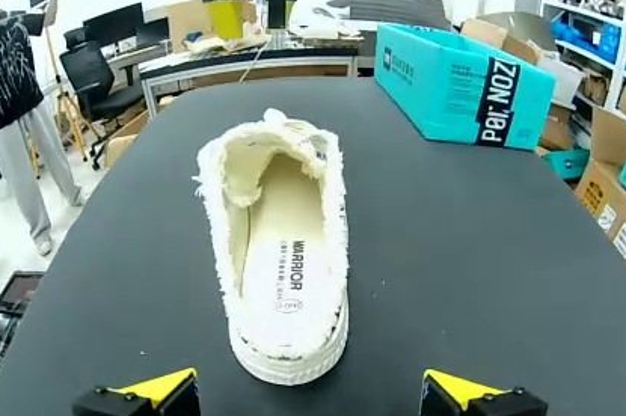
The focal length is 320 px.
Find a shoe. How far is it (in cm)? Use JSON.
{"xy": [296, 336], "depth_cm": 17.2}
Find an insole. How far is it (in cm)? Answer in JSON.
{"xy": [282, 275], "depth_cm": 22.5}
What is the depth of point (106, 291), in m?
0.241
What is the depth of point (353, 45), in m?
1.176
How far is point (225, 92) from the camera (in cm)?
61.5
